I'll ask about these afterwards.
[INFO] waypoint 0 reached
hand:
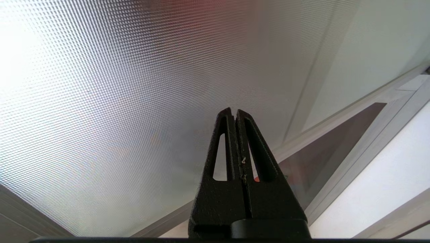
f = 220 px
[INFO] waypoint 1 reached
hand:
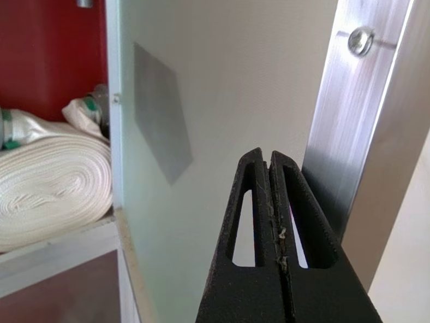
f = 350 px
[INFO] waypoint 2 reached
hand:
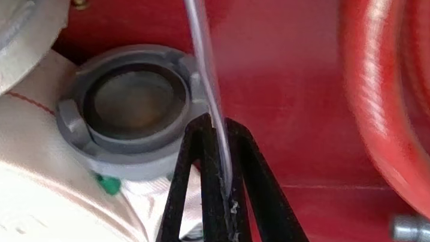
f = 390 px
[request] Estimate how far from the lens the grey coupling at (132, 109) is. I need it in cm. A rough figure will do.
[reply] 26
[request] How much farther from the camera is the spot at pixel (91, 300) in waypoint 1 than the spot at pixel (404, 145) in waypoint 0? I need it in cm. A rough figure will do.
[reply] 30
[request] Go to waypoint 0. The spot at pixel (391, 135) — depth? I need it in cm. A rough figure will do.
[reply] 53
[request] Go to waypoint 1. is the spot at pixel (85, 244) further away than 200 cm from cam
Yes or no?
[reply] No.
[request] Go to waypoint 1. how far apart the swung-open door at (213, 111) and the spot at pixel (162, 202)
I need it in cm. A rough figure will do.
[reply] 21
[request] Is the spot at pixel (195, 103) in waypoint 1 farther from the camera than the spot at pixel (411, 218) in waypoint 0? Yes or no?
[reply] No.
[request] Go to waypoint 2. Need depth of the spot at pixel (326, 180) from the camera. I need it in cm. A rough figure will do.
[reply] 46
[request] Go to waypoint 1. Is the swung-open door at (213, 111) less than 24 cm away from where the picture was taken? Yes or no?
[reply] No.
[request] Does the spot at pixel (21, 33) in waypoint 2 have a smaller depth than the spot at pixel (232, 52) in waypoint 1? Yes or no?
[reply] Yes.
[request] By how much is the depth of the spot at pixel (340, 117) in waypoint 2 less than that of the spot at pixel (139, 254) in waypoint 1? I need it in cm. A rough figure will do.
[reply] 30
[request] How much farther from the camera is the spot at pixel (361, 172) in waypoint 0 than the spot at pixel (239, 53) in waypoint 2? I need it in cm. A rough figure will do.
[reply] 35
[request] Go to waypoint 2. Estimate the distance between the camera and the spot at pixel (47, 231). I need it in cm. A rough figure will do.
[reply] 33
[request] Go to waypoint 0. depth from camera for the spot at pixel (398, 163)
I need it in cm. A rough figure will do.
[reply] 52
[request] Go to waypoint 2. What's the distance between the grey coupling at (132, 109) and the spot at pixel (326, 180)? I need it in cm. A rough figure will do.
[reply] 29
